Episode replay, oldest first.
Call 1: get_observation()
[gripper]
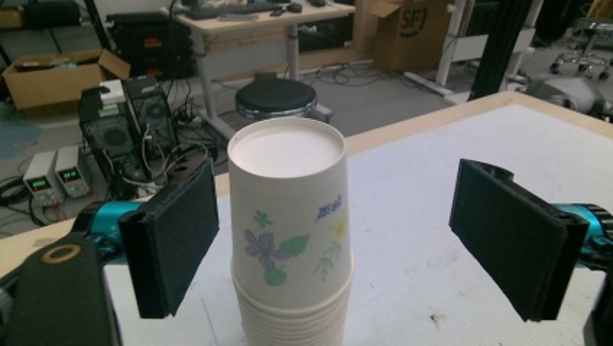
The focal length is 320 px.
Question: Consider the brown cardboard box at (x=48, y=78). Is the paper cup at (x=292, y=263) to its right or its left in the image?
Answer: Right

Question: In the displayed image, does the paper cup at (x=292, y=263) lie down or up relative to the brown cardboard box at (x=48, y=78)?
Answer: Down

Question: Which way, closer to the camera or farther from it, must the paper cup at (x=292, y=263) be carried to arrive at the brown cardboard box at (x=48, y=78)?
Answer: Farther

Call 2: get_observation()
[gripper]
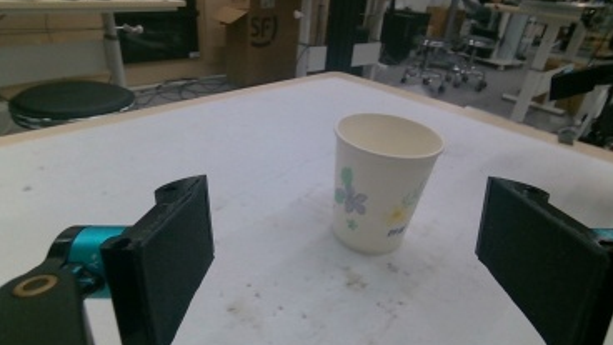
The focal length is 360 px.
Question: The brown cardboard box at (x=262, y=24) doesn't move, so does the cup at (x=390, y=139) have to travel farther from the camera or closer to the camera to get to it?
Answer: Farther

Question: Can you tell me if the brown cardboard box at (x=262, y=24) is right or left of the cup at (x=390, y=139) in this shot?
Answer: Left

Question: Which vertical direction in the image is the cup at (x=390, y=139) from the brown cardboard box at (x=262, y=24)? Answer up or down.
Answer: Down

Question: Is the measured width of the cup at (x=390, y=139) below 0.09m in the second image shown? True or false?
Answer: True

